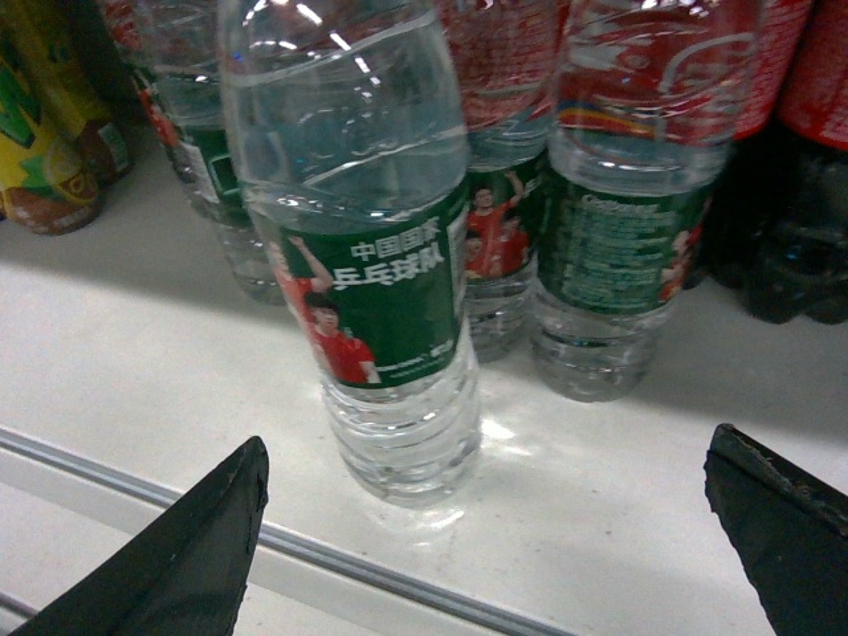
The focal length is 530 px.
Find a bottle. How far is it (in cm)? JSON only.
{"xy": [342, 106], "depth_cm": 11.5}
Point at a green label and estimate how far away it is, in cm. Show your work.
Pixel: (616, 255)
Edge pixels: (542, 241), (693, 254)
Size in the image = √((693 − 542)² + (254 − 241)²) = 152 px
Physical size ≈ 5.8 cm
Depth = focal length × physical size ÷ size in the image = 530 × 5.8 ÷ 152 = 20.2 cm
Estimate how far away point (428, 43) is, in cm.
11.9
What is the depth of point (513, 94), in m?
0.18
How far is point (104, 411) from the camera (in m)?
0.28
